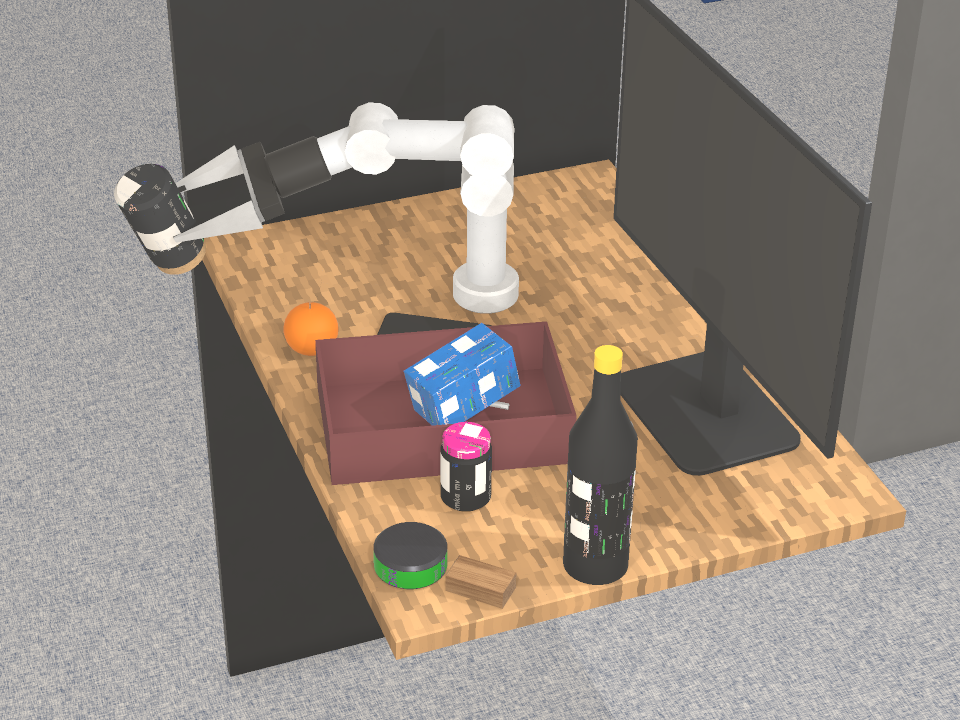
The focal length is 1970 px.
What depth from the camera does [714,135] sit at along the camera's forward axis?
2306mm

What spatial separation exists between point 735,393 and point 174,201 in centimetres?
77.9

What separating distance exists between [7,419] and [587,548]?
6.583ft

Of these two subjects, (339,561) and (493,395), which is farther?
(339,561)

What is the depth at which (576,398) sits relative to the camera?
2.54m

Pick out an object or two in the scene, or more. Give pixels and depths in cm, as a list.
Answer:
- jar [466, 466]: 230.4 cm
- monitor [734, 255]: 232.8 cm

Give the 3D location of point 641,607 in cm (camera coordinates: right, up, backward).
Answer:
(28.8, -44.1, -350.5)

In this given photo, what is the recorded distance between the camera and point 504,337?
8.339 ft

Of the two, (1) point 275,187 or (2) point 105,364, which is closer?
(1) point 275,187

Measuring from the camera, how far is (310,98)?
277.0 centimetres

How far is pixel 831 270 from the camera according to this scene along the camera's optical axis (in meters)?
2.12

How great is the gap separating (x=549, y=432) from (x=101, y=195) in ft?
8.08

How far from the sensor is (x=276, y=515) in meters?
3.19

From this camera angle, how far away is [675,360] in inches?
101.85

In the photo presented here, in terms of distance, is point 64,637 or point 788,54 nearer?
point 64,637

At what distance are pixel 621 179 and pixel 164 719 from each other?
4.262 ft

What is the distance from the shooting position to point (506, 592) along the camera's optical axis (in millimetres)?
2214

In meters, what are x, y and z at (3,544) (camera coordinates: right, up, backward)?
(-0.877, -0.340, -3.621)
